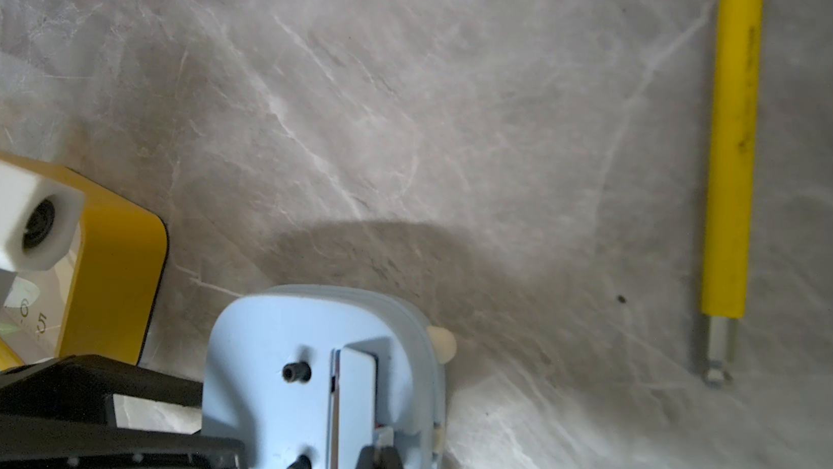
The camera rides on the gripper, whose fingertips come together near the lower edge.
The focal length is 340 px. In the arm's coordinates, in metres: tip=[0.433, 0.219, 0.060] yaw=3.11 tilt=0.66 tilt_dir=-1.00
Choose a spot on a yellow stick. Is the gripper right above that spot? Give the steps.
Yellow stick: pixel (748, 6)
Going straight down, the gripper lands at: (425, 412)
Error right in the image ~ 0.099 m
Error up in the image ~ 0.122 m
Image right, in the arm's axes = (cos(yaw), sin(yaw)) = (cos(3.11), sin(3.11)) = (-1.000, 0.032)
Image up, in the arm's axes = (-sin(yaw), cos(yaw)) = (-0.032, -1.000)
Move = error right * image right + error up * image up = 0.099 * (-1.000, 0.032) + 0.122 * (-0.032, -1.000) = (-0.103, -0.119) m
New position = tip + move = (0.433, 0.219) + (-0.103, -0.119) = (0.330, 0.100) m
Length of the move = sqrt((-0.103)**2 + (-0.119)**2) = 0.157 m
Lined up (within 0.02 m)? 0.157 >= 0.02, so no
